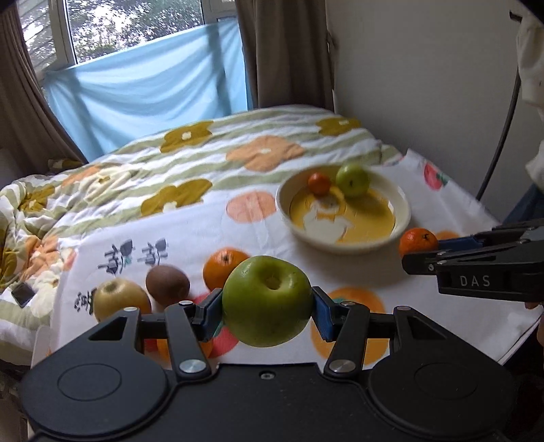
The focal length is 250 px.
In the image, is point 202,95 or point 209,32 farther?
point 202,95

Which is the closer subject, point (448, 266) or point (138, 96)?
point (448, 266)

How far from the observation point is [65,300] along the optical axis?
29.4 centimetres

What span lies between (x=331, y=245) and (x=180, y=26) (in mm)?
1582

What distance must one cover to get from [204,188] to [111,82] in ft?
3.731

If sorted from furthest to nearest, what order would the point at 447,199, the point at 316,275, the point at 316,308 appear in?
1. the point at 447,199
2. the point at 316,275
3. the point at 316,308

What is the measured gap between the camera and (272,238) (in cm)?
35.2

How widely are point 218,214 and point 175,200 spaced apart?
0.427m

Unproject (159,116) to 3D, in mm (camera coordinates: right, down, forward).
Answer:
(-689, -753, 1374)

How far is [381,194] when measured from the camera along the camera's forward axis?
0.384 metres

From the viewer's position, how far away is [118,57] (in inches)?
40.67

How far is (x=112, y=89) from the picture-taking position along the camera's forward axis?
3.765 feet

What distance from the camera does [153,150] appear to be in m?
1.085

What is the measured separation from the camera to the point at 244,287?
120 mm

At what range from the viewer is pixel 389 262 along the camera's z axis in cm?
29.9

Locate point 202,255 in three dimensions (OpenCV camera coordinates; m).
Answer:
(-0.091, 0.027, 0.342)

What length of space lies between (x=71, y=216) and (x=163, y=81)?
0.977 m

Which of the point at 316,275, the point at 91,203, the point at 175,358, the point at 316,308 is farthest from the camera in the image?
the point at 91,203

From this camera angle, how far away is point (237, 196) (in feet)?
1.420

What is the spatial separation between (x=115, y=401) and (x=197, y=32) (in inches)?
66.32

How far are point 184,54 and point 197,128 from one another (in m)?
0.578

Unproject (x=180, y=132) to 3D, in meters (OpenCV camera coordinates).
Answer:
(-0.443, -0.524, 1.153)

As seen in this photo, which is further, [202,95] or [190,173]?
[202,95]
